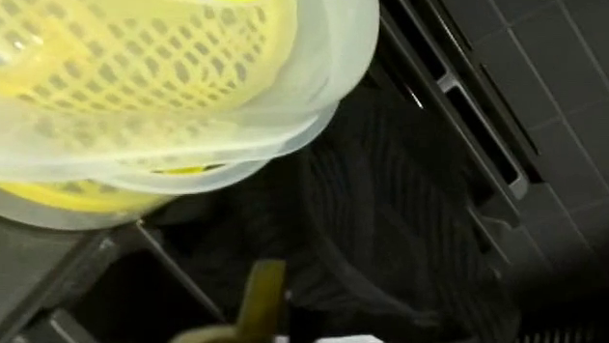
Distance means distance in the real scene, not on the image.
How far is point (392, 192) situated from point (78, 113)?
22.3 centimetres

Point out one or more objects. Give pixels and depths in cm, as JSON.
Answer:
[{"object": "covered strainer", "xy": [100, 63], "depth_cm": 21.5}, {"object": "dark cloth", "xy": [400, 256], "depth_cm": 37.0}]

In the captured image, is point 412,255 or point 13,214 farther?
point 412,255

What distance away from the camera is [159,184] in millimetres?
234

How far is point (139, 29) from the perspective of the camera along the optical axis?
220mm

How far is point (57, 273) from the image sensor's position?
0.984ft

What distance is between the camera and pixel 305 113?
24.8cm

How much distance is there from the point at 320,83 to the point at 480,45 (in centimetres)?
39.1

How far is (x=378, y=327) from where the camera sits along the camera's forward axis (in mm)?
324

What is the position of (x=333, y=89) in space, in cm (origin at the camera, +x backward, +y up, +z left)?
(-26.1, 3.0, -1.1)

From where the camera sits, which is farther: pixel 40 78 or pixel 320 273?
pixel 320 273

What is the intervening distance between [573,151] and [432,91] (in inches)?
6.53

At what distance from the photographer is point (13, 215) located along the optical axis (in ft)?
0.945

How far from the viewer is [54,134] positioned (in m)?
0.204

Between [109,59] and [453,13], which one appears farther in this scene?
[453,13]

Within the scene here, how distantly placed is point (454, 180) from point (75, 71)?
0.304 m

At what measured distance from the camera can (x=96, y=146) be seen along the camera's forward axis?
0.679 ft

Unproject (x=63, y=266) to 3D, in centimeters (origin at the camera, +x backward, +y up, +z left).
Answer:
(-30.4, -4.0, 10.1)
